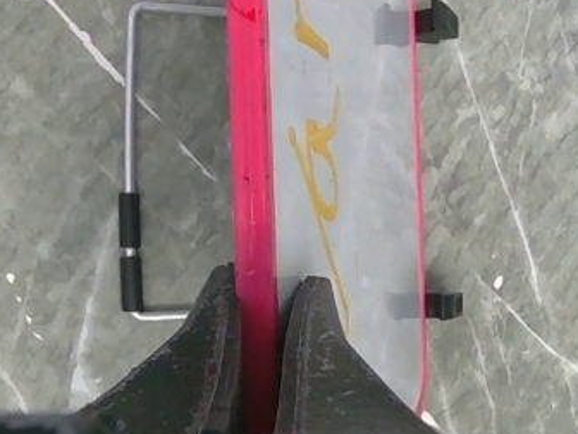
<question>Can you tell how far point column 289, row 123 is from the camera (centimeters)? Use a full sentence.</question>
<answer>The camera sees point column 289, row 123 at a depth of 13.0 cm.</answer>
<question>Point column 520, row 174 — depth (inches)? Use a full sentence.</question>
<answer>In this image, the depth of point column 520, row 174 is roughly 17.1 in.</answer>
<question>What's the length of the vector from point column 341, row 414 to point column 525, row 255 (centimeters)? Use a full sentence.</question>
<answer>Between point column 341, row 414 and point column 525, row 255, the distance is 37.9 cm.</answer>
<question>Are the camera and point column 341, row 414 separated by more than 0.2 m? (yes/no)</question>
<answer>No</answer>
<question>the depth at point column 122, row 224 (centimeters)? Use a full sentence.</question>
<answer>Seen from the camera, point column 122, row 224 lies at a depth of 35.8 cm.</answer>
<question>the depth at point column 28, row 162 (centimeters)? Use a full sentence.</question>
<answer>The distance from the camera to point column 28, row 162 is 34.6 cm.</answer>
